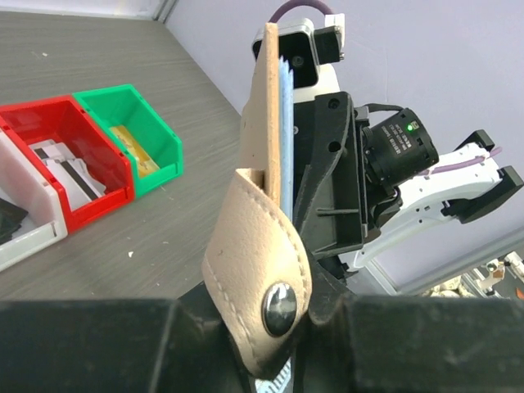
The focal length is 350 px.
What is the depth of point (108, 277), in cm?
50.2
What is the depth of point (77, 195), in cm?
52.6
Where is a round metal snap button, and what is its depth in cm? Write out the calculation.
Pixel: (279, 304)
Endpoints: (280, 282), (280, 336)
Size in pixels = 336 - 282 = 54 px
Physical size ≈ 1.2 cm
Depth = focal length · physical size / size in pixels = 350 · 1.2 / 54 = 7.8 cm
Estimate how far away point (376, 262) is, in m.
0.961
